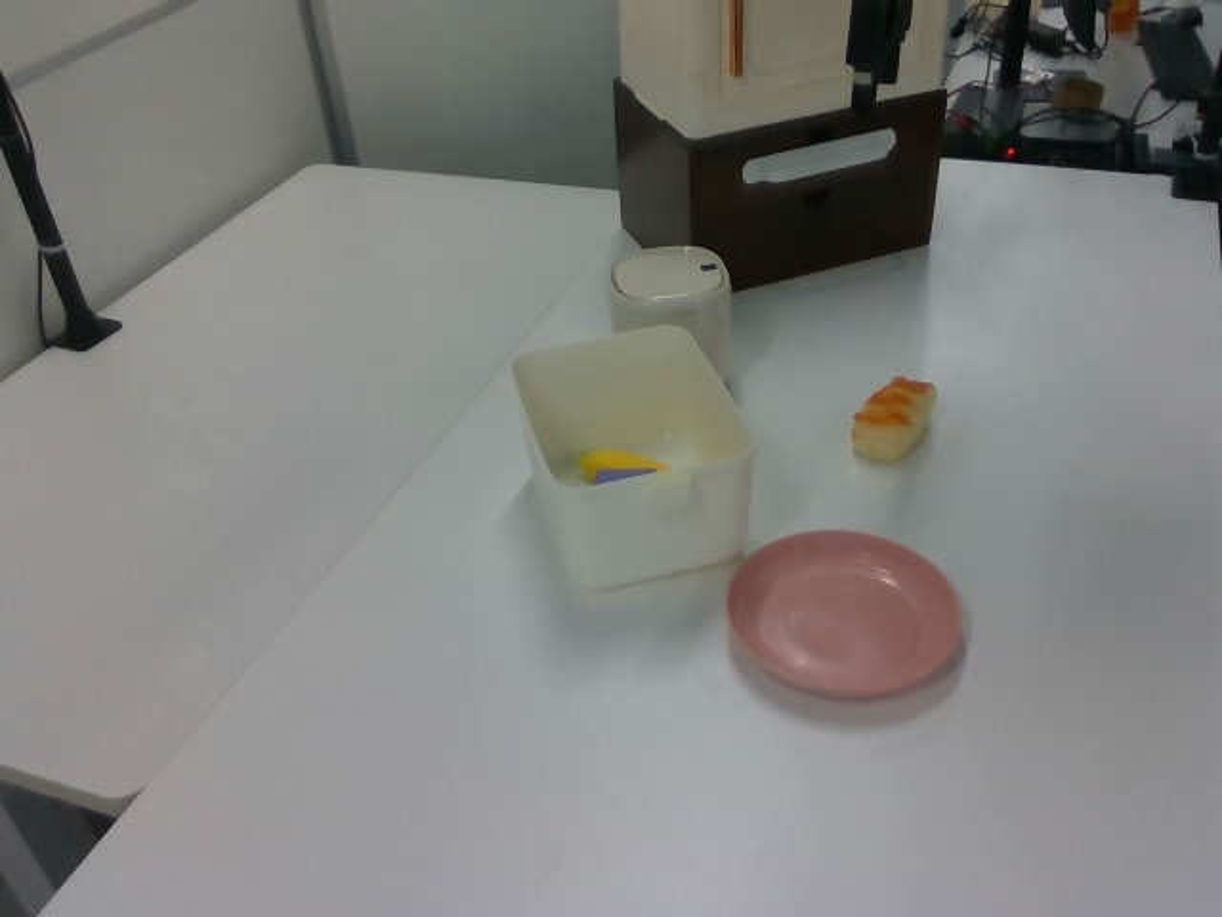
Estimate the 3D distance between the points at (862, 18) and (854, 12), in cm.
0.8
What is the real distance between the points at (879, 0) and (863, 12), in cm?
1.5
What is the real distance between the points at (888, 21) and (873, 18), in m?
0.040
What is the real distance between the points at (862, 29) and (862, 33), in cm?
0.3
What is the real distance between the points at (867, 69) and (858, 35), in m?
0.034
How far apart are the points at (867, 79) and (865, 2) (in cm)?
6.8
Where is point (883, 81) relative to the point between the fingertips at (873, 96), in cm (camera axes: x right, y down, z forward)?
1.7, -2.5, 3.3
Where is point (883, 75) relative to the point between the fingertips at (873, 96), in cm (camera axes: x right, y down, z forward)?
1.6, -3.0, 3.0
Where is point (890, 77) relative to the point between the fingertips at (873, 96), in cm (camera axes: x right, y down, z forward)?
2.3, -2.7, 2.8
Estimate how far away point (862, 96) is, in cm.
105.9
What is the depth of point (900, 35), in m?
1.108
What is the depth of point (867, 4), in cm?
100.4
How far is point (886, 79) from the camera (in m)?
1.139
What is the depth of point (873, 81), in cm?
105.3
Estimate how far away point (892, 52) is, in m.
1.123
